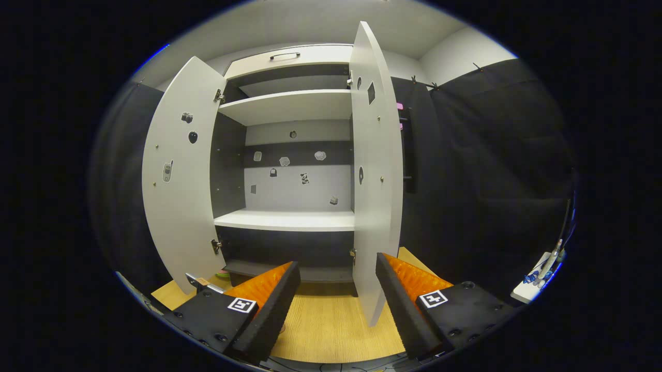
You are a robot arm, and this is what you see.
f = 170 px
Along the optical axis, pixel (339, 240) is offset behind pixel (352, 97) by 364 mm.
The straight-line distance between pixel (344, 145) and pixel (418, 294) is 754 mm.
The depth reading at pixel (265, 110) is 536 mm.
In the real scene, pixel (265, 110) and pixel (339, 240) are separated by 758 mm, point to point.
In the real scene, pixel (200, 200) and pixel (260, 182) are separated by 376 mm, point to point.
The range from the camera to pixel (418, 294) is 74 mm.
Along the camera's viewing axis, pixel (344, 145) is 759 mm out.
